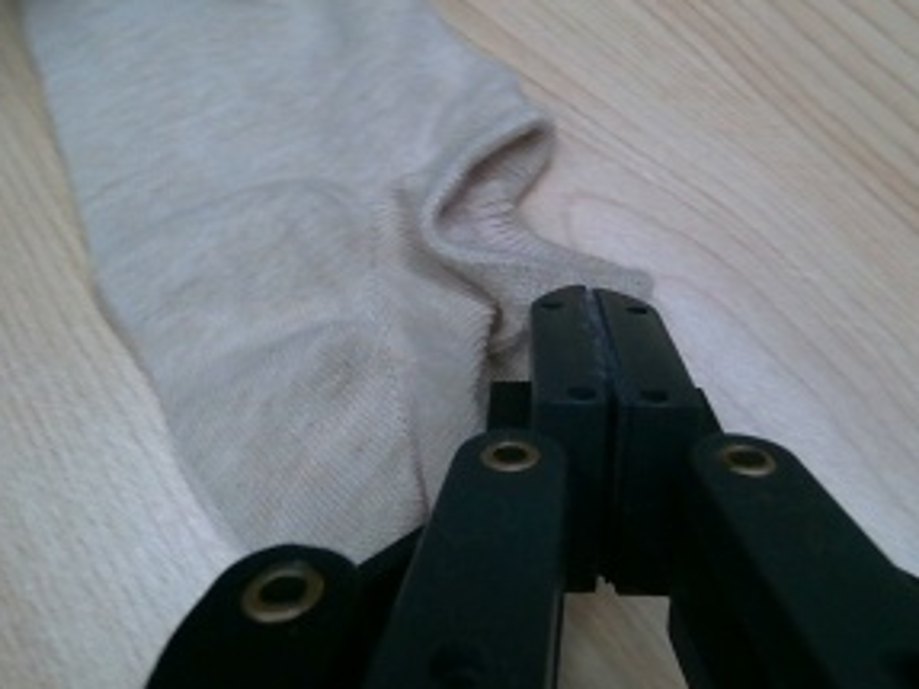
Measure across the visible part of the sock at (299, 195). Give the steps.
True size ≈ 7.8 cm
Edge pixels: (109, 313), (505, 70)
Size in pixels = √((505 - 109)² + (313 - 70)²) = 465 px
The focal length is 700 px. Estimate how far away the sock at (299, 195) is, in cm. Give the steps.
Depth = focal length · true size / size in pixels = 700 · 7.8 / 465 = 11.7 cm
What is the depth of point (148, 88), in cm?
12.2
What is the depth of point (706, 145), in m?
0.14
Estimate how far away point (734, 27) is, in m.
0.15
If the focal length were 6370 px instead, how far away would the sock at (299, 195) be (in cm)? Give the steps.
Depth = focal length · true size / size in pixels = 6370 · 7.8 / 465 = 106.9 cm
